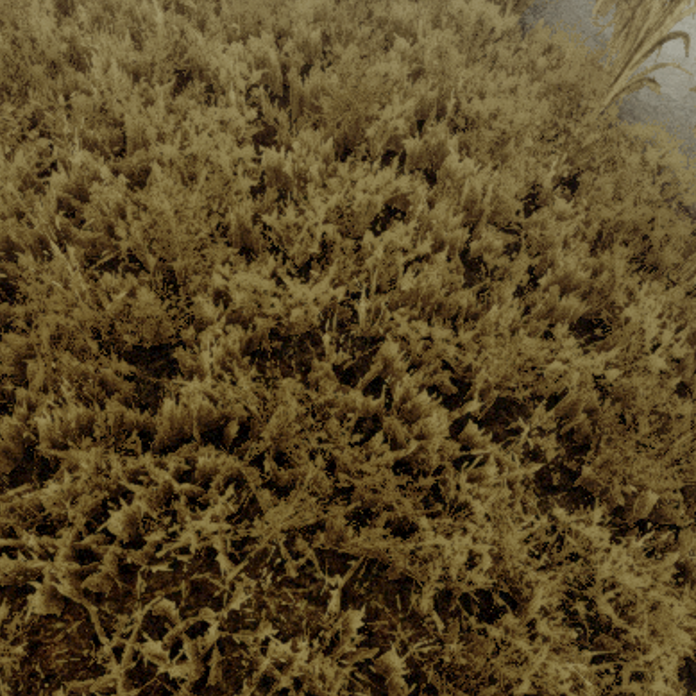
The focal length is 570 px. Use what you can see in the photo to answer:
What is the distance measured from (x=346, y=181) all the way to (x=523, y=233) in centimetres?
157

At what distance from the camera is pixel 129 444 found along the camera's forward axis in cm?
311

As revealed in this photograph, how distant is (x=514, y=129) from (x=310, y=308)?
8.37 feet

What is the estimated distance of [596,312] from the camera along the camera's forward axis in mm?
4429

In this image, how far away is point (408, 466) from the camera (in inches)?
141

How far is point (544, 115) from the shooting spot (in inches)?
181

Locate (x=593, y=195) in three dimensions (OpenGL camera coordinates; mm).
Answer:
(2172, 1333, -4971)

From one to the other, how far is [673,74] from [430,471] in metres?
6.35

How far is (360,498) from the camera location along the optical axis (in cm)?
329

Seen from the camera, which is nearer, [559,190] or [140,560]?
[140,560]

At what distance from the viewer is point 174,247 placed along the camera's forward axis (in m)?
3.78

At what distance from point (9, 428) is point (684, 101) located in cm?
745

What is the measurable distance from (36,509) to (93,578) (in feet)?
1.79

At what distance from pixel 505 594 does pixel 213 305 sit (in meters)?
2.47

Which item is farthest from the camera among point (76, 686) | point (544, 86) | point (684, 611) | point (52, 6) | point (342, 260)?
point (544, 86)

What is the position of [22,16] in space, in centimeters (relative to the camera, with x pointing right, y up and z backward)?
(-244, 249, -454)

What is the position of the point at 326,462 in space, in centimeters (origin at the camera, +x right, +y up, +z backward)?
(-11, -64, -317)

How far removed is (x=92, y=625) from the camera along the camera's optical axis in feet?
9.41

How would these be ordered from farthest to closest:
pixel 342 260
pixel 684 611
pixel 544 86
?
1. pixel 544 86
2. pixel 342 260
3. pixel 684 611

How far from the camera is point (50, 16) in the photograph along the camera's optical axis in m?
4.54

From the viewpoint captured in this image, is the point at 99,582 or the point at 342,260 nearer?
the point at 99,582

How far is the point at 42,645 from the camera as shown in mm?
2793

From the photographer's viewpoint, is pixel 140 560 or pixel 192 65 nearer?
pixel 140 560
